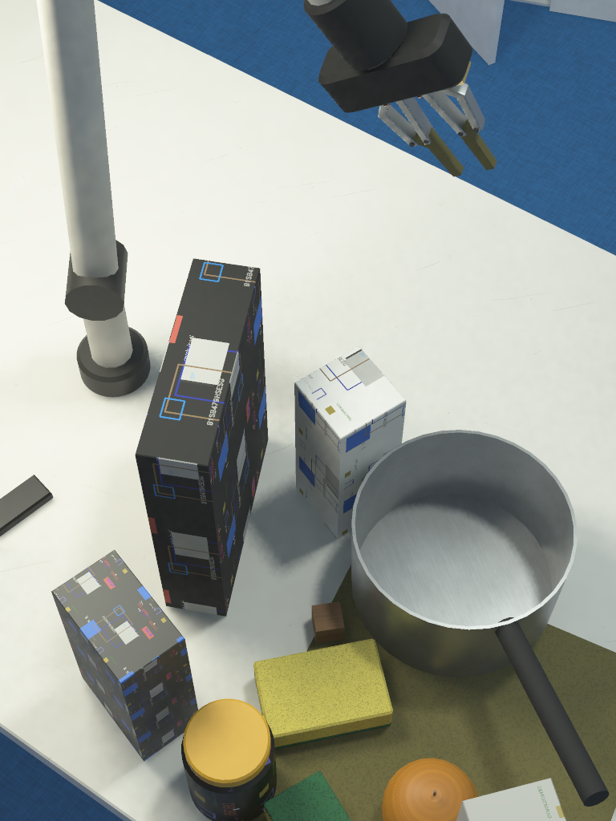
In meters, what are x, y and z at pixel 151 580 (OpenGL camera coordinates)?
(-0.150, -0.163, -1.330)

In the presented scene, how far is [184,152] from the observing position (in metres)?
1.63

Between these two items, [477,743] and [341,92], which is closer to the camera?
[341,92]

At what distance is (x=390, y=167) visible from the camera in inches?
63.68

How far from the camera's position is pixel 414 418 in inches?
56.30

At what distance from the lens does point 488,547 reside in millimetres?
1343

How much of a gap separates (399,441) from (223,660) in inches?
10.25

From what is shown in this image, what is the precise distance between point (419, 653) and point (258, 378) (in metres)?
0.29

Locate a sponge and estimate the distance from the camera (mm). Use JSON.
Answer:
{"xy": [323, 693], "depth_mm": 1231}

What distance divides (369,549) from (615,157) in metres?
1.43

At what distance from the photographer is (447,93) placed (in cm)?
112.4

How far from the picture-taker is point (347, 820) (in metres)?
1.17

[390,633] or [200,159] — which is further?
[200,159]

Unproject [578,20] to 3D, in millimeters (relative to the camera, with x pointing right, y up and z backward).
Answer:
(535, 771, -2740)

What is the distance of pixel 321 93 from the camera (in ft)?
8.63

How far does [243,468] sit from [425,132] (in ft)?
1.12

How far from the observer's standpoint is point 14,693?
1269mm

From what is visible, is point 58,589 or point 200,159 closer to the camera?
point 58,589
